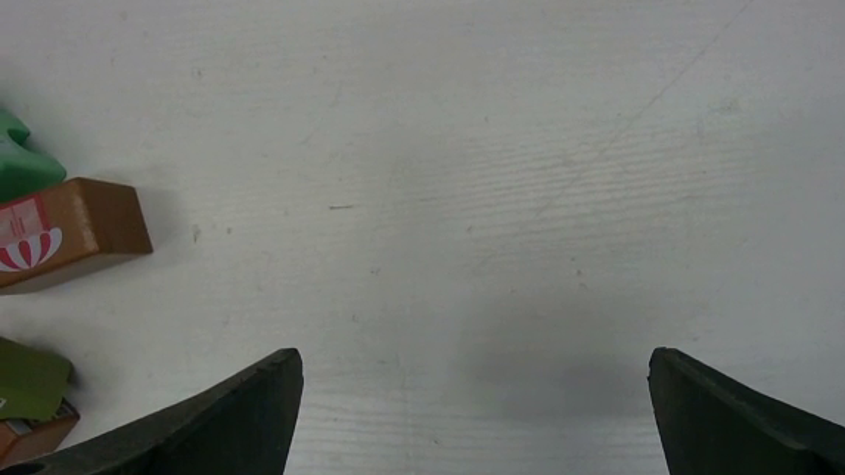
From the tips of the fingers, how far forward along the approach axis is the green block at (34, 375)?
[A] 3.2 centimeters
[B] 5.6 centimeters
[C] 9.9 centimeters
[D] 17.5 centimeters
[A] 3.2 centimeters
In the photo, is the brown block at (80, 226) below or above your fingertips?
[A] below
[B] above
[B] above
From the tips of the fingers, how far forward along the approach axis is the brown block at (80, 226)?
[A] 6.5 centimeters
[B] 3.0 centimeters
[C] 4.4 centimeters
[A] 6.5 centimeters
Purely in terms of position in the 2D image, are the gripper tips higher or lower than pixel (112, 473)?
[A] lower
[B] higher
[B] higher
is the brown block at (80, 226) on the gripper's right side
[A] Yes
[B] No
[B] No
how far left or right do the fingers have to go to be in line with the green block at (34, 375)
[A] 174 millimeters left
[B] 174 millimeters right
[A] 174 millimeters left
